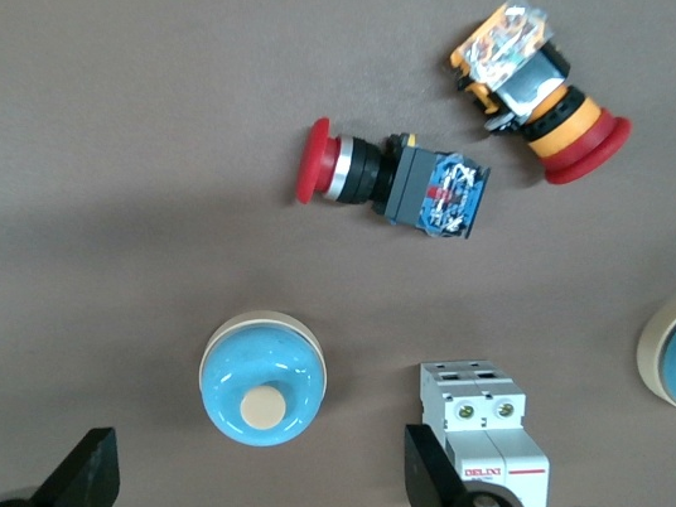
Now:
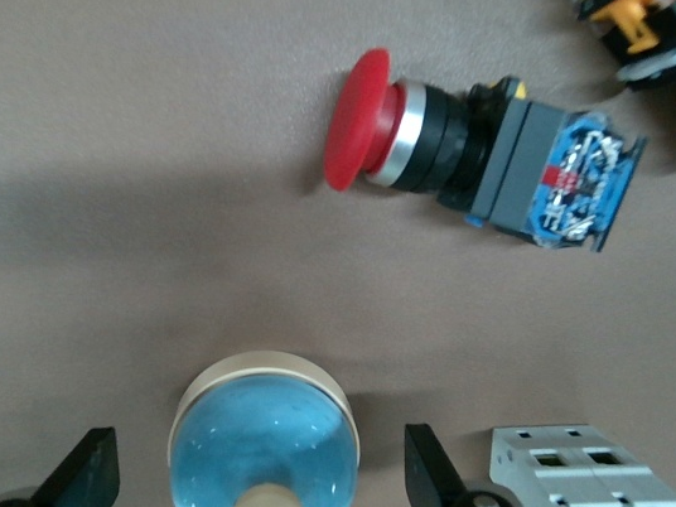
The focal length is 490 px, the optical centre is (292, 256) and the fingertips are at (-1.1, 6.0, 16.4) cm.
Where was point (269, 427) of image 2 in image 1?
[264, 354]
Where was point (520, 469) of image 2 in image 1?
[432, 385]
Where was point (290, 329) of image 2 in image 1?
[279, 295]
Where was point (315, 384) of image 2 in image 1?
[295, 329]
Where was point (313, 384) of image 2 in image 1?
[293, 329]
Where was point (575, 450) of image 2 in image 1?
[469, 372]
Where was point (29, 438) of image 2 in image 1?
[107, 374]
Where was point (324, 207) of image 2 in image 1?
[299, 214]
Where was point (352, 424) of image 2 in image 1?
[319, 354]
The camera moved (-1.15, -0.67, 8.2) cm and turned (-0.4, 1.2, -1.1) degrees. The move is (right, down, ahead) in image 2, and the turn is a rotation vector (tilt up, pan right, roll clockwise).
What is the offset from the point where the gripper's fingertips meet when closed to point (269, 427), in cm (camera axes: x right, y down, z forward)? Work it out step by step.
Match in image 1: (264, 354)
Lens distortion: small
Corrected for the turn = (264, 354) rotated by (0.4, -1.2, 1.1) degrees = (252, 350)
Disparity in y = 350 - 427 = -77 px
Pixels from centre = 350 - 256 = 94 px
Depth = (focal length × move down - pixels from centre × move ahead) / disparity = (490 × (-0.67) - 94 × 8.2) / (-77) = (-328.3 - 770.8) / (-77) = -1099.1 / (-77) = 14.3 cm
Right of the camera = (x - centre x) × depth / focal length = (269 - 292) × 14.3 / 490 = -0.7 cm
Down from the camera = (y - centre y) × depth / focal length = (427 - 256) × 14.3 / 490 = 5.0 cm
From the fingertips = (right, down, depth) - fingertips = (-0.7, 5.0, 14.3) - (-1.1, 6.0, 16.4) = (0.4, -1.0, -2.1) cm
Between the fingers? maybe
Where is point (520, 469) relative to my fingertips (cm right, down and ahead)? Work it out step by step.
Match in image 1: (432, 385)
Lens distortion: small
Corrected for the turn = (432, 385) rotated by (0.4, -1.2, 1.1) degrees = (418, 383)
Disparity in x = 418 - 520 = -102 px
Pixels from centre = 418 - 292 = 126 px
Depth = (focal length × move right - pixels from centre × move ahead) / disparity = (490 × (-1.15) - 126 × 8.2) / (-102) = (-563.5 - 1033.2) / (-102) = -1596.7 / (-102) = 15.7 cm
Right of the camera = (x - centre x) × depth / focal length = (520 - 292) × 15.7 / 490 = 7.3 cm
Down from the camera = (y - centre y) × depth / focal length = (469 - 256) × 15.7 / 490 = 6.8 cm
From the fingertips = (right, down, depth) - fingertips = (7.3, 6.8, 15.7) - (-1.1, 6.0, 16.4) = (8.4, 0.8, -0.7) cm
Between the fingers? no
